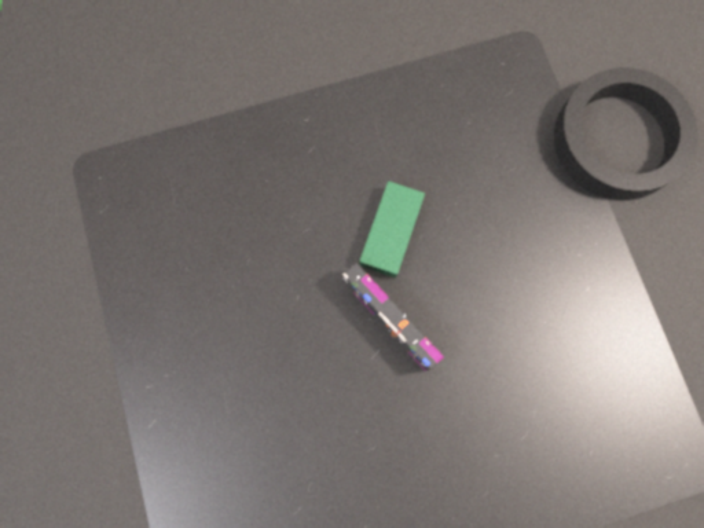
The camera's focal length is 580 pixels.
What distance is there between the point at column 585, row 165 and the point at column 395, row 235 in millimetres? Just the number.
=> 153
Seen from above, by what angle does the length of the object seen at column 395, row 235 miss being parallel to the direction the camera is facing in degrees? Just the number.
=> 20
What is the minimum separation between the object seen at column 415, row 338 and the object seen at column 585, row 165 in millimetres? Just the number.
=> 177
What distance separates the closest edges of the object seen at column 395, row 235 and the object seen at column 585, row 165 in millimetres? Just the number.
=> 115
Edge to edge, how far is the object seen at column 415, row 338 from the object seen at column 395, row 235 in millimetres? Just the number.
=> 5
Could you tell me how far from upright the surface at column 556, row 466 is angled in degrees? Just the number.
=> 90
